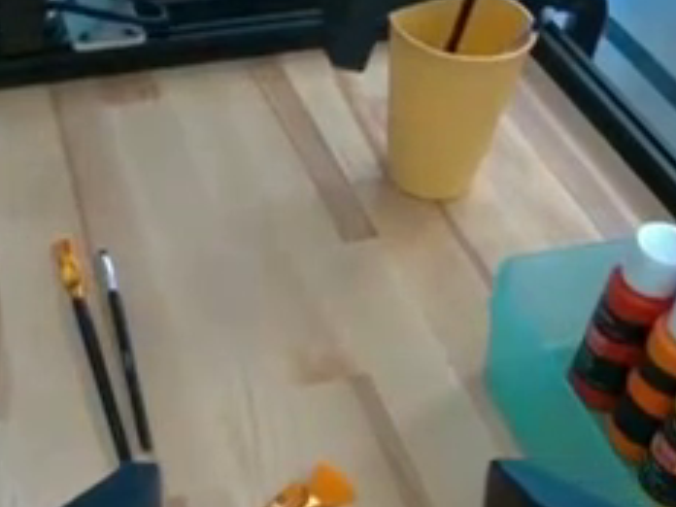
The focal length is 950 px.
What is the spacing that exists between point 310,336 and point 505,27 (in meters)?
0.21

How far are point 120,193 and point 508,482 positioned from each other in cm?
49.8

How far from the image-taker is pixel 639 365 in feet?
1.45

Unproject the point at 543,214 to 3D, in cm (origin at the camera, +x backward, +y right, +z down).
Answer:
(-59.8, 12.4, -2.3)

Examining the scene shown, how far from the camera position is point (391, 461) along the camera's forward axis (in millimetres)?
450

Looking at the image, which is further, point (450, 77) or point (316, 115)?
point (316, 115)

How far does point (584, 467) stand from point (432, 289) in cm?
15.8

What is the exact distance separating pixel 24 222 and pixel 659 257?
1.128 feet

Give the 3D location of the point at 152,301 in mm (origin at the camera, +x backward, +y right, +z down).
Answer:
(-510, -101, 26)

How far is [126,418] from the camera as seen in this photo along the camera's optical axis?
45.2 cm

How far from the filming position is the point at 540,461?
0.45 meters

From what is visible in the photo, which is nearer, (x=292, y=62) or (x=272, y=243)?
(x=272, y=243)

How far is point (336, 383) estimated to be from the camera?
48.2 cm

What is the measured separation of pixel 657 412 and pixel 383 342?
142 millimetres

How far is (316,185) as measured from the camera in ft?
1.96

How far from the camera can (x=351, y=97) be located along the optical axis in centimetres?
67.2

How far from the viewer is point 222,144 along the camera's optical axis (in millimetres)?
618

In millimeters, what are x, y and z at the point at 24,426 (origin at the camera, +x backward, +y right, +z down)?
(-440, -151, 83)

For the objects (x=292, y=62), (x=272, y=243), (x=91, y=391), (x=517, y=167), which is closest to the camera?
(x=91, y=391)

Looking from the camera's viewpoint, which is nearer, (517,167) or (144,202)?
(144,202)

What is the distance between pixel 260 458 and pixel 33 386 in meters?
0.12

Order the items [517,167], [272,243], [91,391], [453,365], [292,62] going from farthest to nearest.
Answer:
1. [292,62]
2. [517,167]
3. [272,243]
4. [453,365]
5. [91,391]

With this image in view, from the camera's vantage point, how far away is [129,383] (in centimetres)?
46.4
